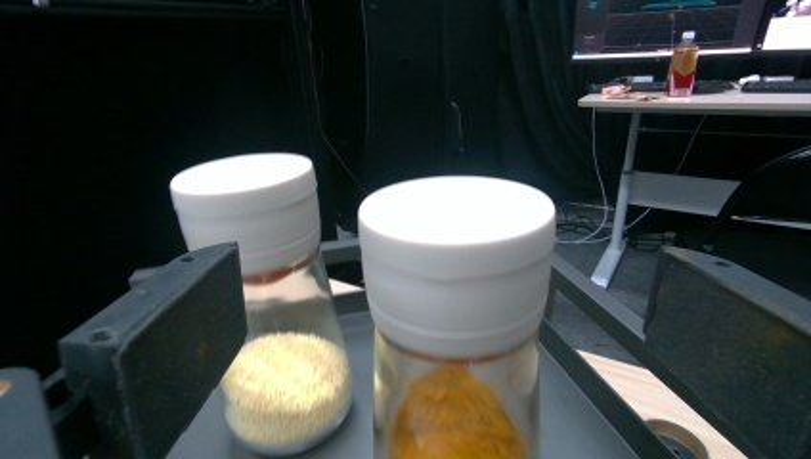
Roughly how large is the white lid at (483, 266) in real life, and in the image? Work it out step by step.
True size ≈ 5.0 cm
Endpoints: (364, 266), (549, 266)
Size in the image = 549 − 364 = 185 px
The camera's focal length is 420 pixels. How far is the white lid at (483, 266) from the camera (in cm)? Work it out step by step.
Depth = focal length × true size / size in the image = 420 × 5.0 / 185 = 11.4 cm
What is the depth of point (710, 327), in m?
0.08
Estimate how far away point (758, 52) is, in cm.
153.1
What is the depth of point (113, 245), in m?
1.02
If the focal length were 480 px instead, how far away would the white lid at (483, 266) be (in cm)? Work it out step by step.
Depth = focal length × true size / size in the image = 480 × 5.0 / 185 = 13.0 cm
